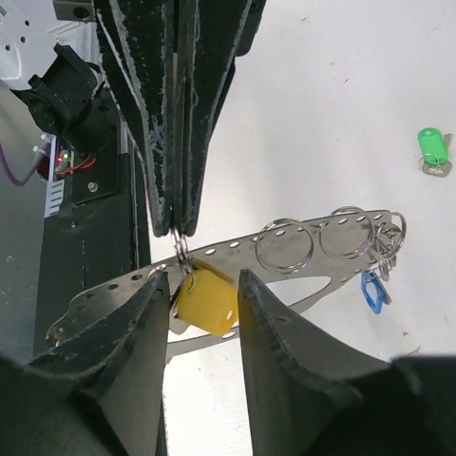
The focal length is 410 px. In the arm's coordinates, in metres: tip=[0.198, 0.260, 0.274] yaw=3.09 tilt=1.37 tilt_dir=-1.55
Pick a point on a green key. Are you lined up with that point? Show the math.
Green key: pixel (431, 138)
Where the gripper would land if it went straight down: (297, 378)
Offset right in the picture ~ 0.161 m
Offset up in the picture ~ 0.225 m
Picture right, in the arm's axes = (cos(yaw), sin(yaw)) = (cos(3.09), sin(3.09)) = (-0.999, 0.052)
Picture up, in the arm's axes = (-sin(yaw), cos(yaw)) = (-0.052, -0.999)
Move = offset right * picture right + offset up * picture up = 0.161 * (-0.999, 0.052) + 0.225 * (-0.052, -0.999) = (-0.173, -0.216) m
New position = tip + move = (0.198, 0.260) + (-0.173, -0.216) = (0.025, 0.044) m
Distance to move = sqrt((-0.173)**2 + (-0.216)**2) = 0.277 m
Lined up (within 0.02 m)? 0.277 >= 0.02, so no
